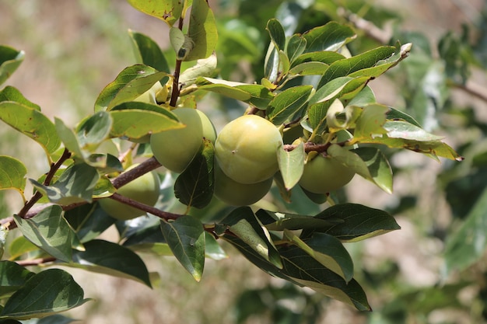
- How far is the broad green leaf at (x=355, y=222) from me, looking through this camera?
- Roughly 74.2 cm from the viewpoint.
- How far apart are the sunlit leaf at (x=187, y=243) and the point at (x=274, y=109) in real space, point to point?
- Straight line: 13.5 cm.
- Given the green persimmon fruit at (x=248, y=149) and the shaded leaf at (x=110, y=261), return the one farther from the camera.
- The more distant is the shaded leaf.
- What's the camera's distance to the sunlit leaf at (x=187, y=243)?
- Around 73.9 cm.
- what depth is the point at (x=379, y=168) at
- About 68.2 cm.
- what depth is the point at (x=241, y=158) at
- Estimated at 70.5 cm.
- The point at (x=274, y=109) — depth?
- Roughly 74.8 cm from the viewpoint.
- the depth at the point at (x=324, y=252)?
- Looks like 71.0 cm.
